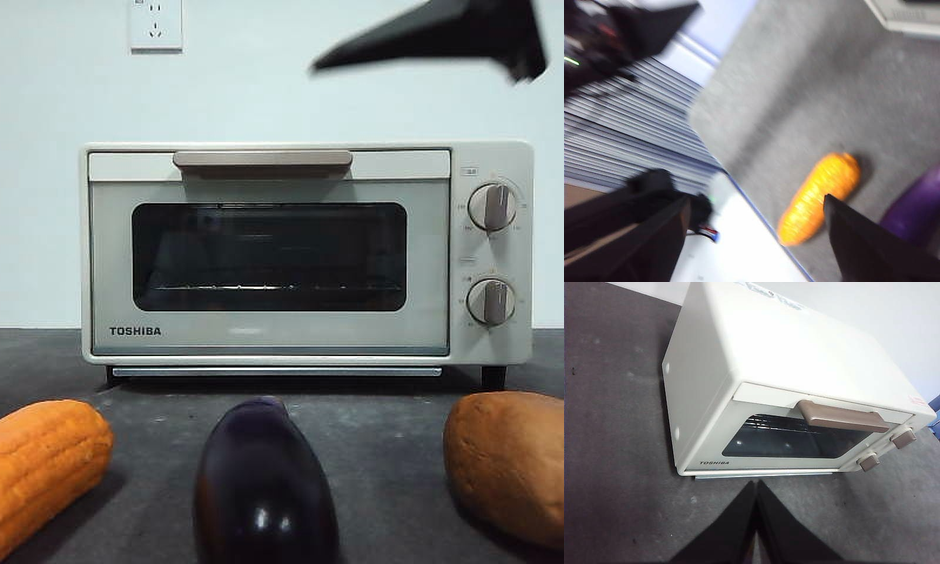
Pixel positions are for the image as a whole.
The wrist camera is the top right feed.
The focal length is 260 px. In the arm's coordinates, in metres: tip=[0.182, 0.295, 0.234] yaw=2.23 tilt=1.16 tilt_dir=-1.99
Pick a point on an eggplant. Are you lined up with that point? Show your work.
Eggplant: pixel (917, 206)
Where the gripper would land if lowered vertically: (923, 258)
Gap right in the picture ≈ 0.013 m (as if seen from straight overhead; perspective puts the point's pixel left of the landing spot)
Gap up in the picture ≈ 0.042 m
Picture right, in the arm's axes = (cos(yaw), sin(yaw)) = (cos(2.23), sin(2.23)) = (-0.612, 0.790)
Picture up, in the arm's axes = (-sin(yaw), cos(yaw)) = (-0.790, -0.612)
Move = gap right × picture right + gap up × picture up = 0.013 × (-0.612, 0.790) + 0.042 × (-0.790, -0.612) = (-0.041, -0.015) m
Target = tip + move = (0.182, 0.295) + (-0.041, -0.015) = (0.141, 0.280) m
Length of the move = √((-0.041)² + (-0.015)²) = 0.044 m
Lined up (within 0.02 m)? 0.044 ≥ 0.02, so no
